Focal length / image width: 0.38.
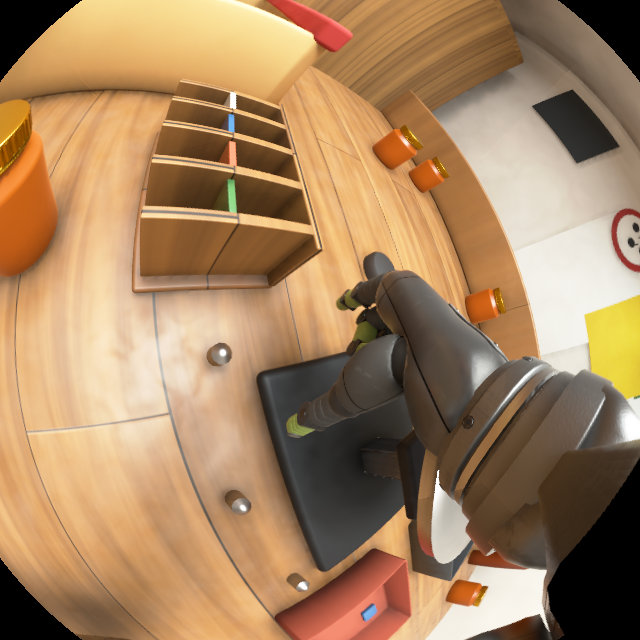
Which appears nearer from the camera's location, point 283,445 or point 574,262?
point 283,445

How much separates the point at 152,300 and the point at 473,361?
218 millimetres

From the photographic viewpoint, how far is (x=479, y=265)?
0.73 metres

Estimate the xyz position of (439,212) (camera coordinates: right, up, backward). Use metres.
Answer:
(0.486, 0.437, -0.827)

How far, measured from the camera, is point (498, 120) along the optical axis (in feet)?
3.57

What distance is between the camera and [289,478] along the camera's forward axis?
0.19 meters

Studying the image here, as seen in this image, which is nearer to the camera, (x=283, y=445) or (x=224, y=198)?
(x=224, y=198)

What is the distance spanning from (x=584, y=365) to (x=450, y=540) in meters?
1.93

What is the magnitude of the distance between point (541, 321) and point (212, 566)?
1975 millimetres

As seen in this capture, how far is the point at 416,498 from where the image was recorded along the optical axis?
0.518ft

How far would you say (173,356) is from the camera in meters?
0.17

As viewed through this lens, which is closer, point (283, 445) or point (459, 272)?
point (283, 445)

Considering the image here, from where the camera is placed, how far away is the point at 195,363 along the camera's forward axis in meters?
0.18

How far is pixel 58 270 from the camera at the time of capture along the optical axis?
0.366ft

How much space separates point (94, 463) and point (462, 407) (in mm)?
234

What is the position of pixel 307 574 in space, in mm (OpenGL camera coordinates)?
(-15, -300, -168)

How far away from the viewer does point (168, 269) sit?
0.16 m

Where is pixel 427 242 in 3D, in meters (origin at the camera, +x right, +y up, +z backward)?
(0.300, 0.216, -0.601)

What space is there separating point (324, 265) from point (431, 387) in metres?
0.26

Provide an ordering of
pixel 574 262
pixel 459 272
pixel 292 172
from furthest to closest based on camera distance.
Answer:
1. pixel 574 262
2. pixel 459 272
3. pixel 292 172

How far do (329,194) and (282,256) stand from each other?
8.91 inches

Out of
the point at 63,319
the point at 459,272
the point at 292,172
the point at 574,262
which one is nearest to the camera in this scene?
the point at 63,319

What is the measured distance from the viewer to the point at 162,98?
194 millimetres
